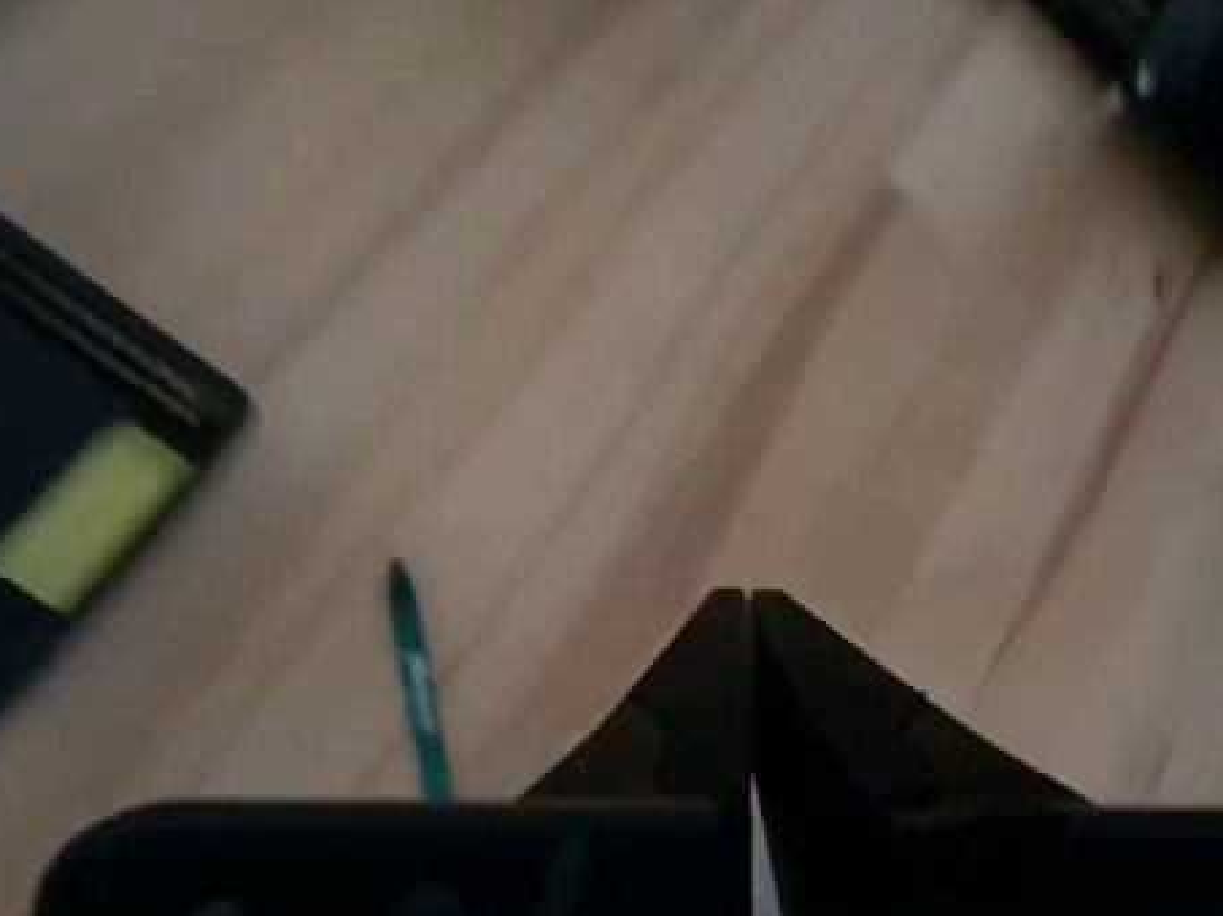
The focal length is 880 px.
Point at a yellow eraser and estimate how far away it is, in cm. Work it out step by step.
Position in the image: (66, 539)
Endpoints: (22, 590), (156, 438)
Apparent size = √((156 - 22)² + (590 - 438)²) = 203 px
Physical size ≈ 5.0 cm
Depth = focal length · physical size / apparent size = 880 · 5.0 / 203 = 21.7 cm
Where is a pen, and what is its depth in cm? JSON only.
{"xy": [400, 593], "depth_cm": 25.7}
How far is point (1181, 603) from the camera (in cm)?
36.0
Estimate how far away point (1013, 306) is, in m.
0.349
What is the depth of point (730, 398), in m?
0.303
